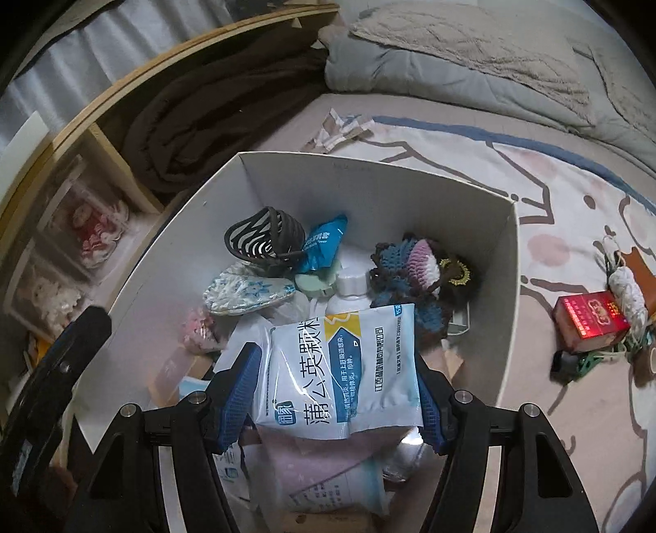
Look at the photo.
> Between the spot at [347, 88] and the spot at [359, 271], which is nearer the lens?
Of the spot at [359, 271] and the spot at [347, 88], nearest the camera position is the spot at [359, 271].
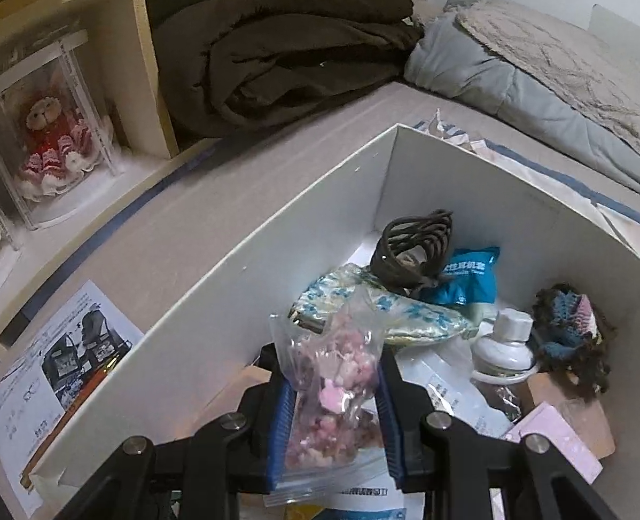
> Between the spot at [243, 199] and the spot at [538, 336], which is nearer the lens?
Of the spot at [538, 336] and the spot at [243, 199], nearest the camera position is the spot at [538, 336].
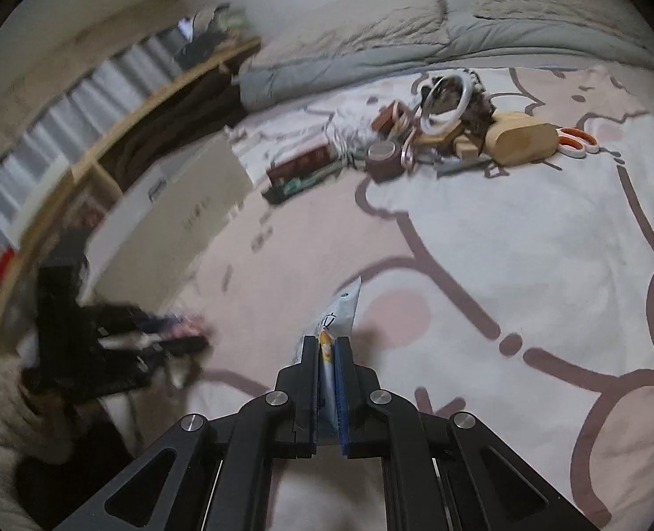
> Between the spot at [530, 362] and the spot at [291, 134], which is nearer the lens?
Of the spot at [291, 134] and the spot at [530, 362], nearest the camera position is the spot at [530, 362].
